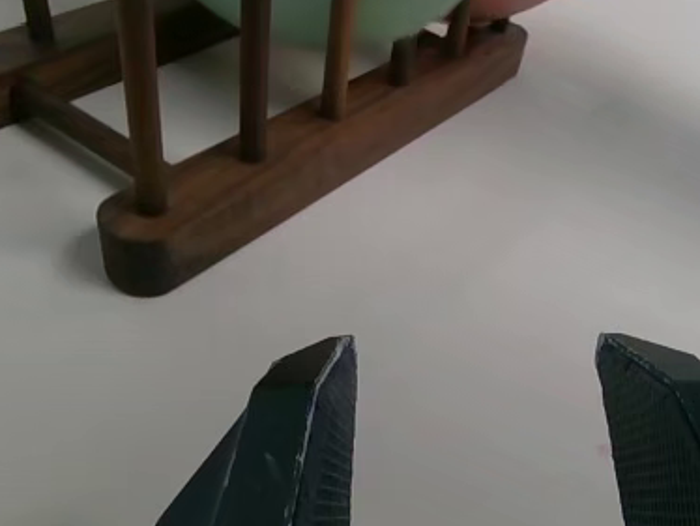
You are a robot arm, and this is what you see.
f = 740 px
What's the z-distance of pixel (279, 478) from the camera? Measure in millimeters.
roughly 68 millimeters
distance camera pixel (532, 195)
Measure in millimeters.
roughly 264 millimeters
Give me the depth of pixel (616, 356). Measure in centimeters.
roughly 9 centimeters
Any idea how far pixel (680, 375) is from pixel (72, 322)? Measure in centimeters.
roughly 16 centimeters
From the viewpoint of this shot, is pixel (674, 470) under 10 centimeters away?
yep
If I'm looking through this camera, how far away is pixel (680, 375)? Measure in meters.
roughly 0.08 meters
